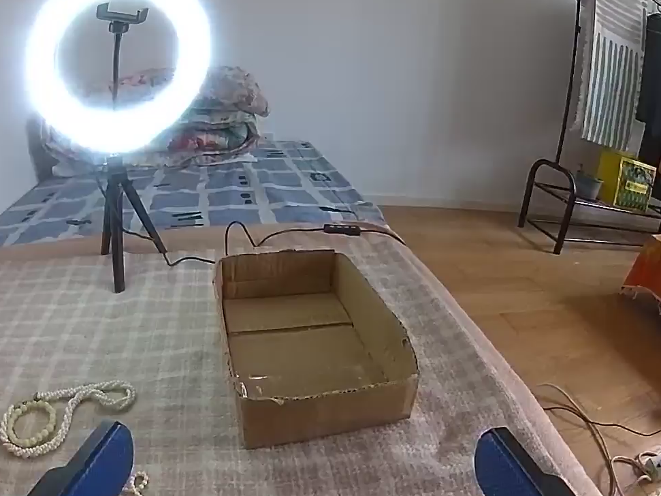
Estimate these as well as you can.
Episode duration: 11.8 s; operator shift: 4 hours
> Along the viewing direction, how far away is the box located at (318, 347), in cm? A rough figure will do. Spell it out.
Forty-eight centimetres.
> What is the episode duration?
The episode duration is 11.8 s.
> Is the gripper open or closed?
The gripper is open.
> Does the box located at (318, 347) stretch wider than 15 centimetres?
Yes.
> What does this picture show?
An open, empty cardboard box sits on a checked cloth in a room with a lit ring light on a tripod, folded bedding and a wooden-look floor.
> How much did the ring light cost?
Can't tell from the photo.
